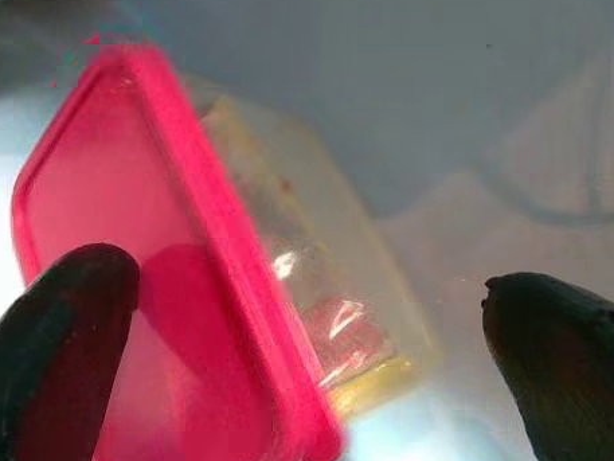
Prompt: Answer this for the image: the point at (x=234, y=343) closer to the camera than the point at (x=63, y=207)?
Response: Yes.

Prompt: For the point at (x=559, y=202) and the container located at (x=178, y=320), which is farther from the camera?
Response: The point at (x=559, y=202).

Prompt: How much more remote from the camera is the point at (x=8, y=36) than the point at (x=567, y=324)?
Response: 9.1 cm.

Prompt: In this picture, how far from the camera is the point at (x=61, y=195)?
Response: 11.8 cm.

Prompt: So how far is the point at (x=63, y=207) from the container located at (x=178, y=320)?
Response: 4.4 cm.

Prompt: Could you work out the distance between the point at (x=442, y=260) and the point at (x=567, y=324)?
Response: 18.5 cm.

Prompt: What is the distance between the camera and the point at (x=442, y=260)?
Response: 26.2 cm.

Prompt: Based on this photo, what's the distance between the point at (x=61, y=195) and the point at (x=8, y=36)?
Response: 8.7 cm.

